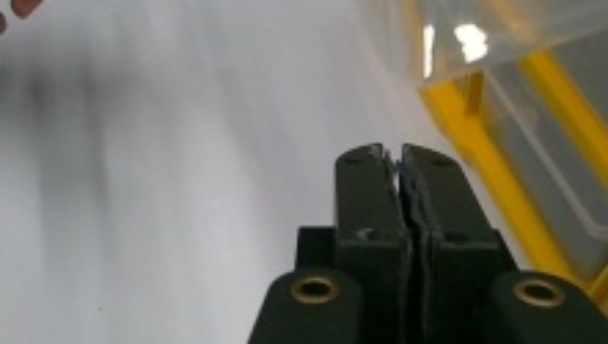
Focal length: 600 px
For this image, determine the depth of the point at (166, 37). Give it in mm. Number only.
442

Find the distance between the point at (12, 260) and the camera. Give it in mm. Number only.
361

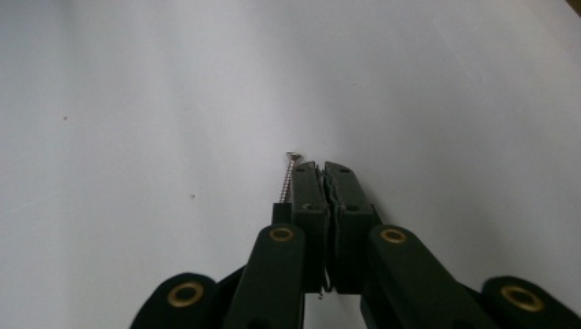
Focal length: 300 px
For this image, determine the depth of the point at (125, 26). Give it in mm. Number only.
147

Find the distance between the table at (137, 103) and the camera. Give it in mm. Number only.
132

